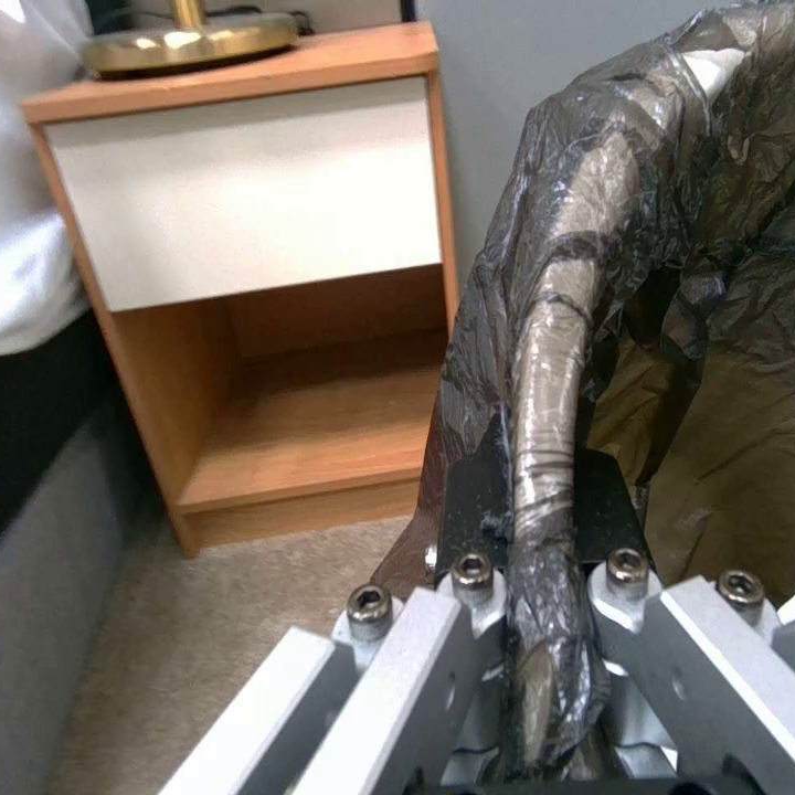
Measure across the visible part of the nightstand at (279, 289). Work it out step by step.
Actual size ≈ 38.9 cm
Edge pixels: (101, 325), (453, 256)
Size in the image = √((453 - 101)² + (325 - 256)²) = 359 px
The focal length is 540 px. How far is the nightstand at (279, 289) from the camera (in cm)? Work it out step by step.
Depth = focal length × actual size / size in the image = 540 × 38.9 / 359 = 58.5 cm
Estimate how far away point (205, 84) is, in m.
0.508
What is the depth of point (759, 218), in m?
0.191
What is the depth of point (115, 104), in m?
0.504
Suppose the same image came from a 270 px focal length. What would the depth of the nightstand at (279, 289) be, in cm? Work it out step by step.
Depth = focal length × actual size / size in the image = 270 × 38.9 / 359 = 29.3 cm
